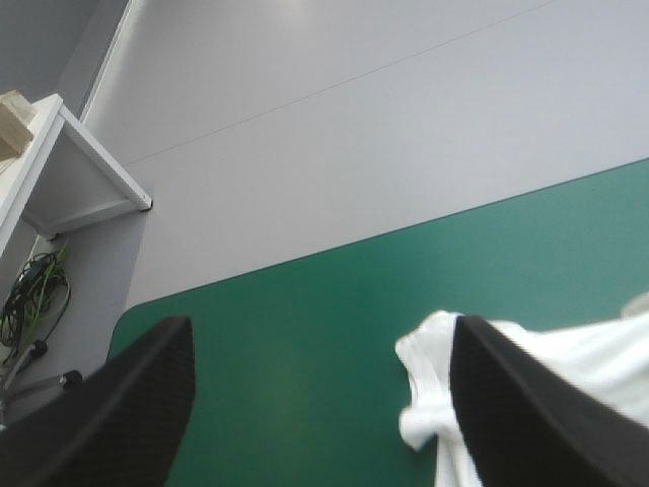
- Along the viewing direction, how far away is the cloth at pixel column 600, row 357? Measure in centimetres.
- Roughly 38.8 centimeters from the viewpoint.
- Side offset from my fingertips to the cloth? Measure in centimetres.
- Estimate: 21.5 centimeters right.
